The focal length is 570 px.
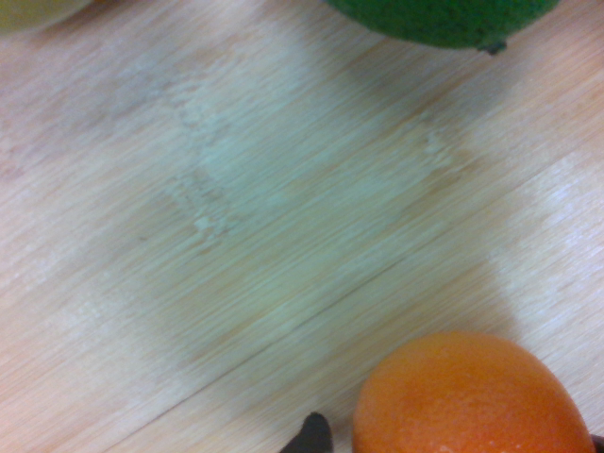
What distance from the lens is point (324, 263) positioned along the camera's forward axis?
0.476 feet

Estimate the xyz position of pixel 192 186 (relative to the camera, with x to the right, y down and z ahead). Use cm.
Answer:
(-2.7, -0.8, 13.9)

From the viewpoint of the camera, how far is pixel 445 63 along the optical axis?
0.140 m

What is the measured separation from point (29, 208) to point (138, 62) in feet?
0.140

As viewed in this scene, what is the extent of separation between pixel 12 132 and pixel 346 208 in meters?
0.080

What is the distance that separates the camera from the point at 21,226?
13.7 centimetres

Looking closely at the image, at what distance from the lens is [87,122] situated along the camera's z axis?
0.135m

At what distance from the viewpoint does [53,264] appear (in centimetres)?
13.9

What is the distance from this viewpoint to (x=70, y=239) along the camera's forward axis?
13.8 cm

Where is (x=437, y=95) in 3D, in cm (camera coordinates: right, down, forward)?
(3.3, -3.1, 14.1)

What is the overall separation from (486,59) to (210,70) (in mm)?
67

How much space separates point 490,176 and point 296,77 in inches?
2.15

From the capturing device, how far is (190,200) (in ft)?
0.458

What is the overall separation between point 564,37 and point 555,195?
3.9 centimetres

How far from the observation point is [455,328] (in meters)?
0.151

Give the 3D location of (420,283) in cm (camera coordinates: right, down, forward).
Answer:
(3.0, 1.6, 14.8)

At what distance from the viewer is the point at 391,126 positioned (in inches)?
5.57

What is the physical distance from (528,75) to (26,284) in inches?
5.22
